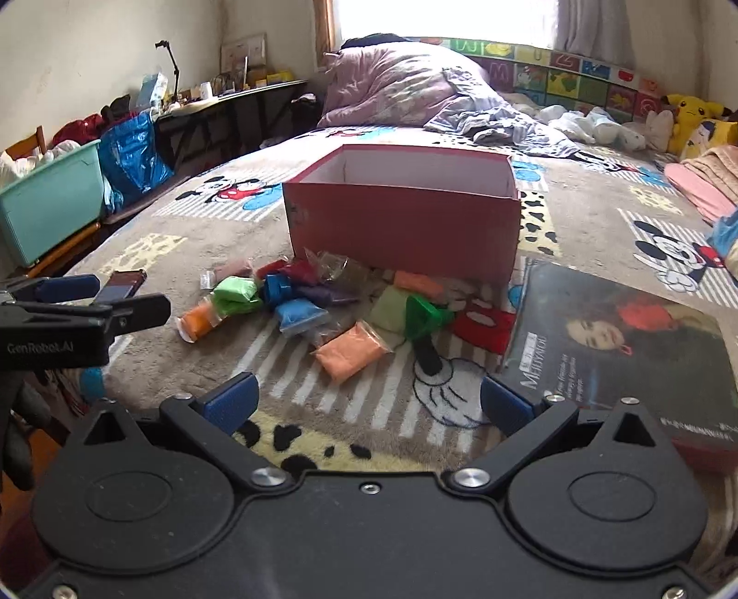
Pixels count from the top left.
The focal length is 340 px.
Q1. The open red cardboard box located at x=401, y=226: less than 200 mm from camera? Return a boolean.
A1. False

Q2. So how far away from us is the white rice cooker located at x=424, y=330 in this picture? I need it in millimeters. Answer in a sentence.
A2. I can't find the white rice cooker in this picture.

Q3. Hey, which is nearer the camera, the point at x=504, y=263 or the blue bag located at x=134, y=157? Answer in a sentence.
A3. The point at x=504, y=263 and the blue bag located at x=134, y=157 differ in depth, and the closer of them is the point at x=504, y=263.

Q4. Is the point at x=131, y=167 more than 540 mm from where the picture was taken? Return a boolean.
A4. True

Q5. Camera-to-point at x=574, y=61 range? I need it in millimeters. Answer in a sentence.
A5. The range from the camera to the point at x=574, y=61 is 1173 mm.

Q6. Point to a large flat book, then give the depth in millimeters.
A6. x=618, y=341, 258 mm

